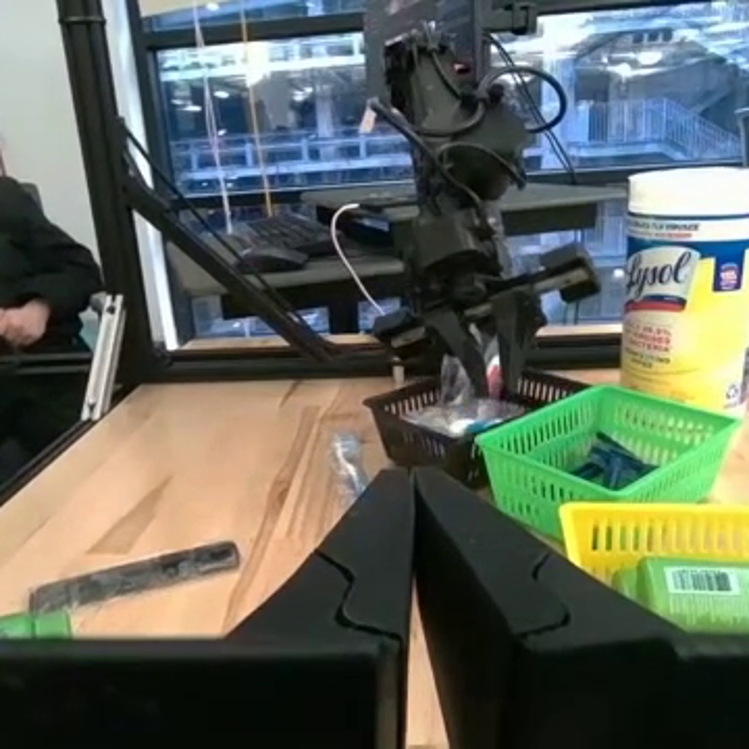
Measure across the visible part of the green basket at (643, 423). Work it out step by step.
Physical span: about 17.5 cm
Edges: (492, 484), (737, 420)
Span in pixels = sqrt((737 - 492)^2 + (484 - 420)^2) = 253 px
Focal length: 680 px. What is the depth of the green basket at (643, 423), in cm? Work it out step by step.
Depth = focal length * physical span / span in pixels = 680 * 17.5 / 253 = 47.0 cm
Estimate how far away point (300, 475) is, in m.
0.56
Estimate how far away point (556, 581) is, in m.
0.07
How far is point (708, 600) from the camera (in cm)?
30.8
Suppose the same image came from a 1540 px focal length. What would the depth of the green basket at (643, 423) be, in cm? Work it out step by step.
Depth = focal length * physical span / span in pixels = 1540 * 17.5 / 253 = 106.5 cm
